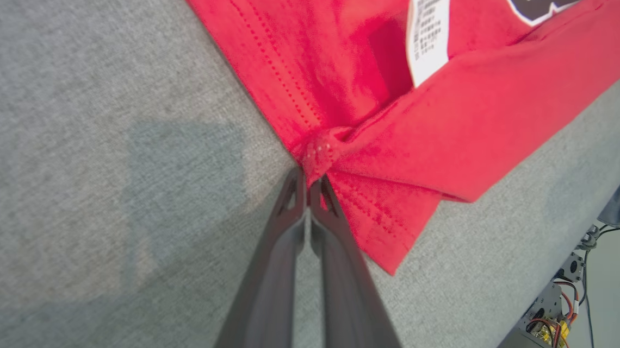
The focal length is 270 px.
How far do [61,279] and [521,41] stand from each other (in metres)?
0.214

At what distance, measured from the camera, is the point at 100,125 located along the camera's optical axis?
0.248 feet

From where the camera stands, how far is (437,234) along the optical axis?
0.424ft

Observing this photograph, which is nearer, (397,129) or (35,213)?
(35,213)

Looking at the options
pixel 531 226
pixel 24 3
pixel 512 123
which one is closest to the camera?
pixel 24 3

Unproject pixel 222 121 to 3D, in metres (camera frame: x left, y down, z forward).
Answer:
(0.030, -0.018, 0.088)

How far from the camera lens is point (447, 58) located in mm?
110

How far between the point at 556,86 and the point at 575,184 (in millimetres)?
81

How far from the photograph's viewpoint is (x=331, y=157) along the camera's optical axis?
0.092 metres

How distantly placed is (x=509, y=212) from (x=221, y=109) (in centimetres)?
15.8

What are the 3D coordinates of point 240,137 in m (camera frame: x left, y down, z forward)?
(0.024, -0.013, 0.091)

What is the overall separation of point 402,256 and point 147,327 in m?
0.099

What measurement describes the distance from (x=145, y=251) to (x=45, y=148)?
4.3 centimetres

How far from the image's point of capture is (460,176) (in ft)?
0.384

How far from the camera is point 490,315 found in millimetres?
162

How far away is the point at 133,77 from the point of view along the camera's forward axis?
7.8 cm

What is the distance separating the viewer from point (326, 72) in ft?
0.312

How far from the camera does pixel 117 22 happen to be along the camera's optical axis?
0.245 feet

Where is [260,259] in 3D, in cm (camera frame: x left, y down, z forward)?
(1.2, 2.1, 6.5)

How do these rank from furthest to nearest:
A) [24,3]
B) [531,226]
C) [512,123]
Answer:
[531,226], [512,123], [24,3]

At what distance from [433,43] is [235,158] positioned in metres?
0.085

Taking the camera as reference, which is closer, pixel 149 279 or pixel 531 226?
pixel 149 279

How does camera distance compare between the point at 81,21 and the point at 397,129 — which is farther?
the point at 397,129
